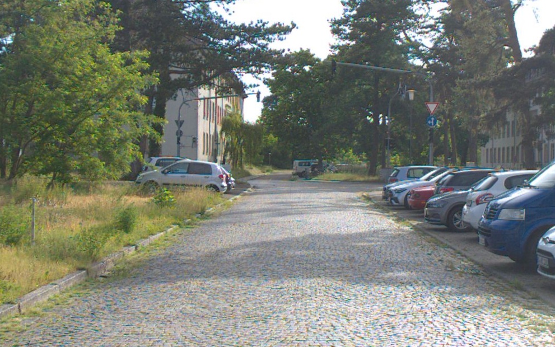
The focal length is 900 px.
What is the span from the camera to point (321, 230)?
20512mm

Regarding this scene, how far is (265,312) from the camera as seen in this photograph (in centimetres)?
935

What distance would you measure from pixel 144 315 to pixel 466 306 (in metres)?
3.66

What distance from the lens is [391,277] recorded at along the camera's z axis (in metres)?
12.7

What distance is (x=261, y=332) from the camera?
8.26m

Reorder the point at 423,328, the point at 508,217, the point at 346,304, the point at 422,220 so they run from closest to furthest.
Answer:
the point at 423,328 < the point at 346,304 < the point at 508,217 < the point at 422,220

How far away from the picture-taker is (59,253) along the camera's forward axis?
13334mm

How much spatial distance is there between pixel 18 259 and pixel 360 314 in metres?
5.38

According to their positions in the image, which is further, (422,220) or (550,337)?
(422,220)

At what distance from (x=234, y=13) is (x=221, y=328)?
5311 cm

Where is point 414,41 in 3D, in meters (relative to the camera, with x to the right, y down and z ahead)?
(11.67, -10.74, 76.69)

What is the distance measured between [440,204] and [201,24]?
35.7m

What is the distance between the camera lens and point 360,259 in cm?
1489

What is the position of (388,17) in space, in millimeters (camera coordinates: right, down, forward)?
(9370, -12515, 75824)

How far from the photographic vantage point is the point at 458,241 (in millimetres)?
19397

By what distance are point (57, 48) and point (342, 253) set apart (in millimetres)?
20827

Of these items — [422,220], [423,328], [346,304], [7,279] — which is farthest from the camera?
[422,220]

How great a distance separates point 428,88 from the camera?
71832mm

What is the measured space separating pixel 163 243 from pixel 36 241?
13.7ft

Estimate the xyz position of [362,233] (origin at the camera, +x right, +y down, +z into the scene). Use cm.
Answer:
(191, 129, 2046)

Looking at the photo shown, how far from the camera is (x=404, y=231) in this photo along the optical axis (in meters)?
21.7

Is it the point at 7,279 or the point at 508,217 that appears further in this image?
the point at 508,217
